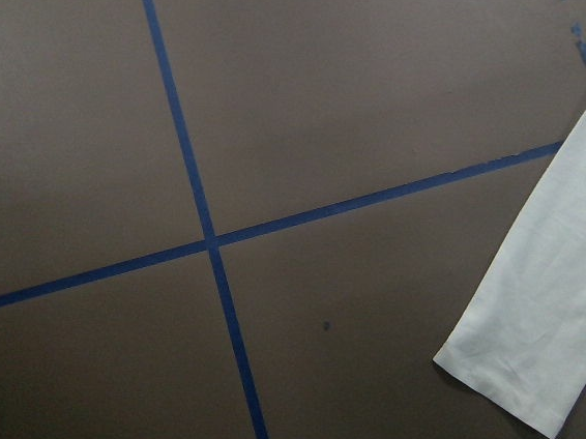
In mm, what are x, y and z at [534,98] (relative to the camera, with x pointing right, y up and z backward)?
(234, 117, -459)

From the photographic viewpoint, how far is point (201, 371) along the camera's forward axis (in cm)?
42.6

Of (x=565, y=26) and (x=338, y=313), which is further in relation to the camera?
(x=565, y=26)

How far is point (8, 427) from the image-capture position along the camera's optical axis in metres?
0.421

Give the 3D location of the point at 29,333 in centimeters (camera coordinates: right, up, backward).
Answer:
(-23.3, -10.1, -43.2)

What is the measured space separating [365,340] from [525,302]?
147mm

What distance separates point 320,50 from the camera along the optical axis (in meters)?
0.469

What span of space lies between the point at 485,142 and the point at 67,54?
0.412 meters

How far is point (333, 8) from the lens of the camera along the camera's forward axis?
1.561 ft

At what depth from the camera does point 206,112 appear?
461 mm

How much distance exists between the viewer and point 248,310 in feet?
1.421

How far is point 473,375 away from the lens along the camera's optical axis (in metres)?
0.420

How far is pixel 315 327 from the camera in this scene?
43.0 cm

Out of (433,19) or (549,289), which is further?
(433,19)

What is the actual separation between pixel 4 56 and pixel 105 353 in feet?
0.995

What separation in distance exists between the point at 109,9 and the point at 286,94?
19.7cm

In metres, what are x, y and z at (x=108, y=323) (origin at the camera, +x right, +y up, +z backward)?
(-0.164, -0.092, -0.433)

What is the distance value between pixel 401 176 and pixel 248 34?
20.4 cm

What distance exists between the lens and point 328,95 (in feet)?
1.515

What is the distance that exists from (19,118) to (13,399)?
25.6 cm

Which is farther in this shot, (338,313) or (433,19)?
(433,19)
